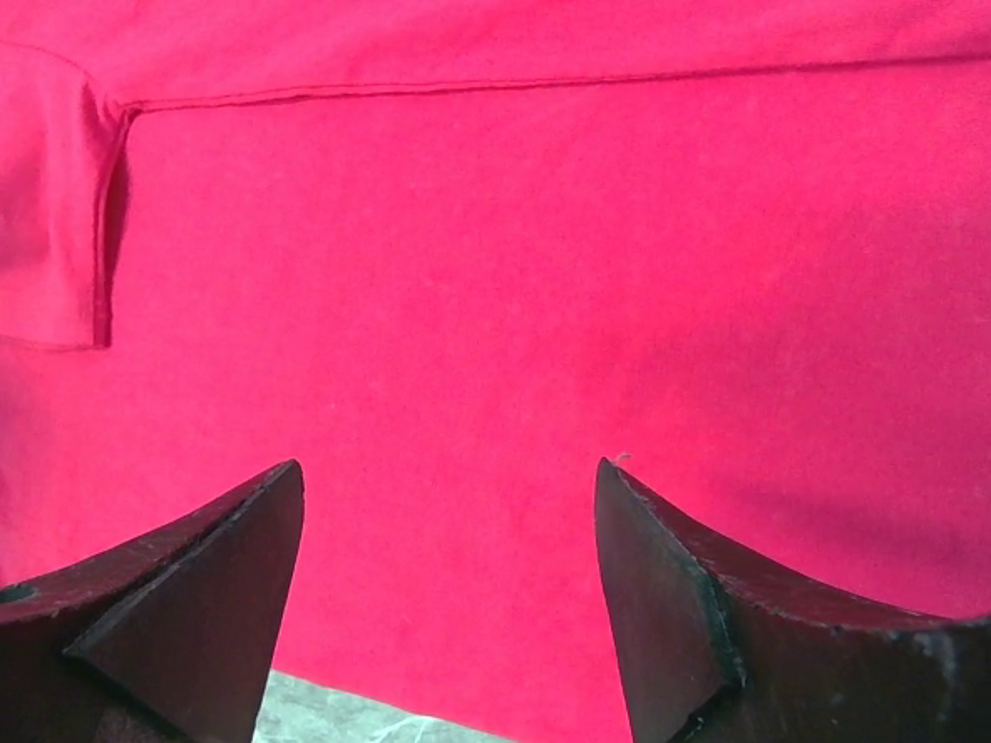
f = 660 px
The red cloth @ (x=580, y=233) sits thirteen centimetres from the gripper's fingertips.
